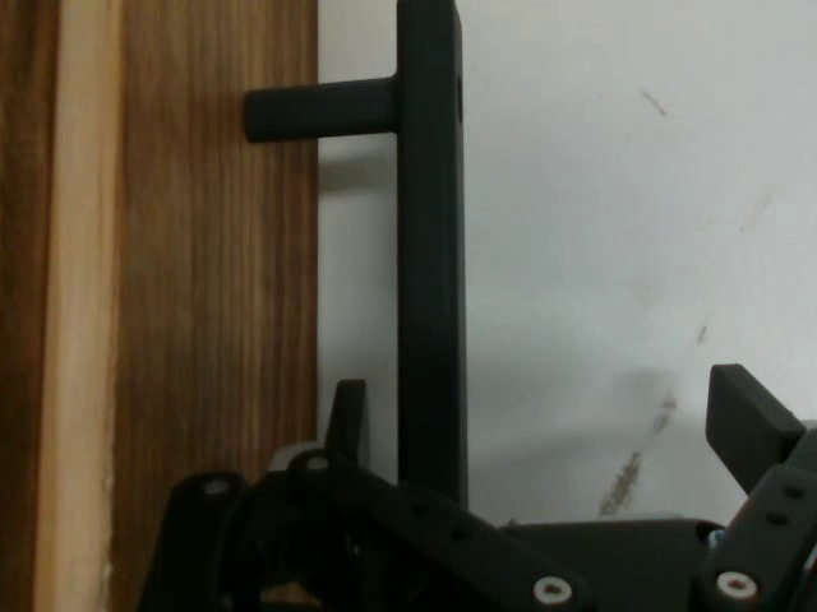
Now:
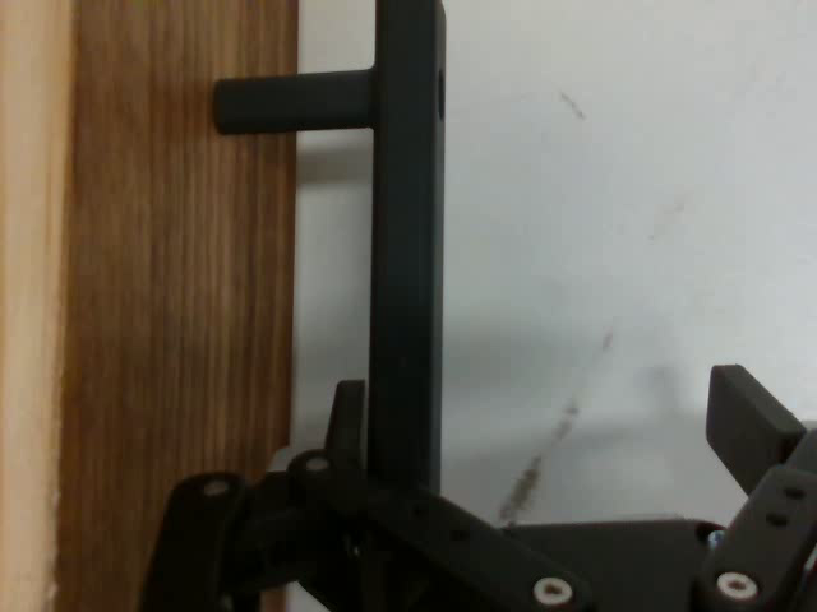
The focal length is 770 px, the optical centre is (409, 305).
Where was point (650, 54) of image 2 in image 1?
[730, 52]
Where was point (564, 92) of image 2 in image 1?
[646, 91]
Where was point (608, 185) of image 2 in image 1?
[694, 180]
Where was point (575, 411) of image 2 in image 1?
[672, 405]
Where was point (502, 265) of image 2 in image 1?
[590, 263]
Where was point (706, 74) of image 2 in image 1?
[787, 70]
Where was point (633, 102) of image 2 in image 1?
[716, 99]
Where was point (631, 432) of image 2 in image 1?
hidden
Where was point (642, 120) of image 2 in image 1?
[726, 116]
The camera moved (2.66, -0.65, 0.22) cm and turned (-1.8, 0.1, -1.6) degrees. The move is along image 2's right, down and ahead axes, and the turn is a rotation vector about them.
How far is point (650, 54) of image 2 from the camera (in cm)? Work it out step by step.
Same point in image 1: (730, 52)
Lens distortion: small
With the camera's turn undone = (730, 52) rotated by (1.8, -0.1, 1.6) degrees = (739, 34)
Shift in x = 739 - 650 = 89 px
Pixels from centre = 739 - 409 = 330 px
Depth = (focal length * move right - pixels from centre * move ahead) / shift = (770 * 2.66 - 330 * 0.22) / 89 = (2048.2 - 72.6) / 89 = 1975.6 / 89 = 22.2 cm
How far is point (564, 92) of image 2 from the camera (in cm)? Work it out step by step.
Same point in image 1: (646, 91)
Lens distortion: small
With the camera's turn undone = (646, 91) rotated by (1.8, -0.1, 1.6) degrees = (653, 72)
Shift in x = 653 - 564 = 89 px
Pixels from centre = 653 - 409 = 244 px
Depth = (focal length * move right - pixels from centre * move ahead) / shift = (770 * 2.66 - 244 * 0.22) / 89 = (2048.2 - 53.68) / 89 = 1994.52 / 89 = 22.4 cm
